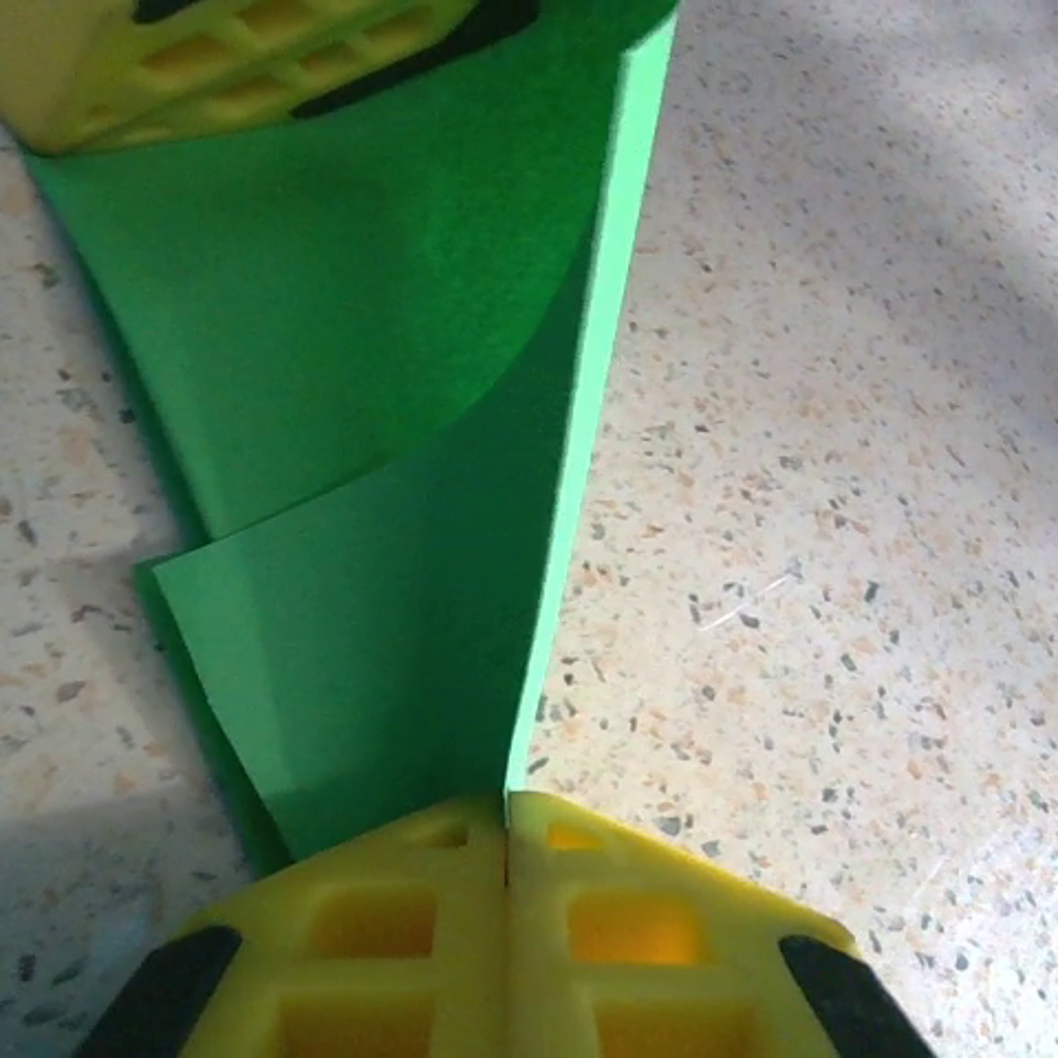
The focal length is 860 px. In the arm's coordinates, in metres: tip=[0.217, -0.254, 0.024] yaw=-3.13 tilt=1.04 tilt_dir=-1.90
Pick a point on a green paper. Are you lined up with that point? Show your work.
Green paper: pixel (364, 298)
Spot straight below the gripper: (447, 855)
Gap right in the image: about -0.021 m
Gap up in the image: about 0.070 m
Image right, in the arm's axes = (cos(yaw), sin(yaw)) = (cos(-3.13), sin(-3.13)) = (-1.000, -0.012)
Image up, in the arm's axes = (-sin(yaw), cos(yaw)) = (0.012, -1.000)
Move = gap right * image right + gap up * image up = -0.021 * (-1.000, -0.012) + 0.070 * (0.012, -1.000) = (0.022, -0.070) m
Goal = tip + move = (0.217, -0.254) + (0.022, -0.070) = (0.239, -0.324) m
Length of the move = sqrt(0.022^2 + (-0.070)^2) = 0.073 m
Lined up (within 0.02 m)? 0.073 >= 0.02, so no
